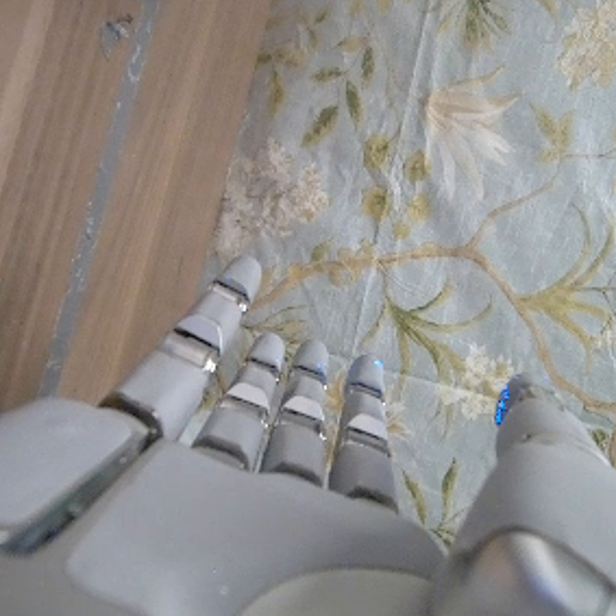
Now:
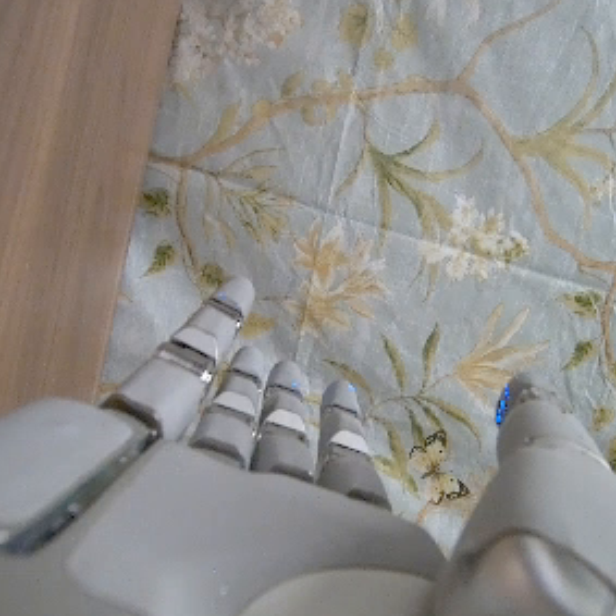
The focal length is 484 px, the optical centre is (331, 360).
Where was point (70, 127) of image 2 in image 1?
[138, 319]
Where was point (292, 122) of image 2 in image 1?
[321, 283]
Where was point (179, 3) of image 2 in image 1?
[224, 184]
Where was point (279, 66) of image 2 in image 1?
[309, 237]
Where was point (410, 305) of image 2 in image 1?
[429, 443]
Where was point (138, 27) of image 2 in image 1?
[193, 219]
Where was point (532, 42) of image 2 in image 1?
[530, 216]
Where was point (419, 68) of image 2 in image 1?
[432, 237]
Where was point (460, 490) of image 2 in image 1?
out of view
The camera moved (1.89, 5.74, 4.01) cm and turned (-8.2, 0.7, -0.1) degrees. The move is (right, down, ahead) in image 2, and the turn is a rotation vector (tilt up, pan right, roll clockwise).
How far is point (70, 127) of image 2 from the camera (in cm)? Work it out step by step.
In image 1: (138, 319)
Lens distortion: small, but non-square pixels can throw off triangulation
Depth by eye ~ 30.2 cm
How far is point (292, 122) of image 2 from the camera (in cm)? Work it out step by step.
In image 1: (321, 283)
Lens distortion: small, but non-square pixels can throw off triangulation
Depth by eye ~ 44.4 cm
